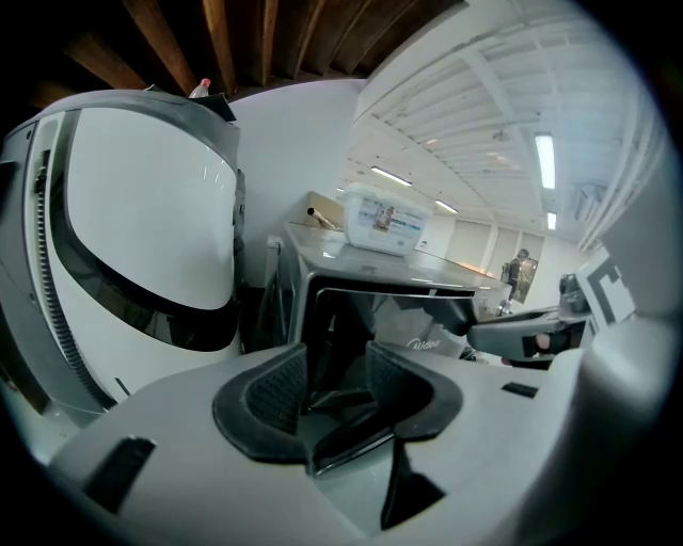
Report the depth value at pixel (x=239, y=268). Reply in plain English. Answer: Looks like 1.05 m.
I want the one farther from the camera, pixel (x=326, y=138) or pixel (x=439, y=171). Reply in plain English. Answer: Pixel (x=439, y=171) is further.
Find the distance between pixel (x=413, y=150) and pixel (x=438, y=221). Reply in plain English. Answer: About 3.88 m apart.
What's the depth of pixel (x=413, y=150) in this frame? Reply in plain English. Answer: Roughly 2.33 m.
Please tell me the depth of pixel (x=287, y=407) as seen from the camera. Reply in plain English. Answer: About 0.08 m.
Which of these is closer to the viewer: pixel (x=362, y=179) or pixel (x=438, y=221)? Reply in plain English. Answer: The nearer one is pixel (x=362, y=179).
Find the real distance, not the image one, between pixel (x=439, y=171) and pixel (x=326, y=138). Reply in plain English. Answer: Straight line: 2.81 m.
